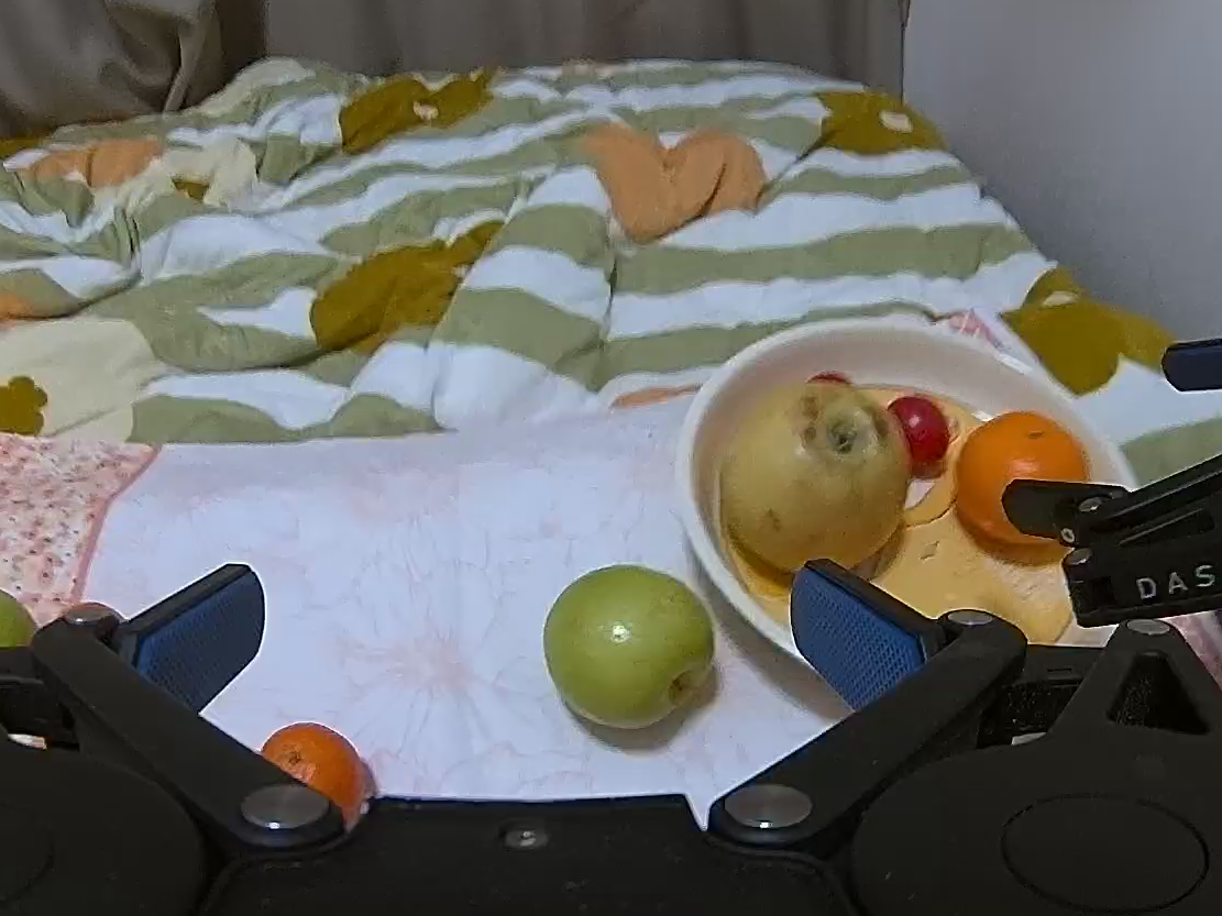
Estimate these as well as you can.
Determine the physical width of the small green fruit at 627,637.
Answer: ~2.1 in
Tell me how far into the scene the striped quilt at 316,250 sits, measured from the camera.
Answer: ~32.6 in
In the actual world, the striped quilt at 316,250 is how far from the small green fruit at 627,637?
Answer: ~26.5 in
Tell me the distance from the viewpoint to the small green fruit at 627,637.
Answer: ~9.5 in
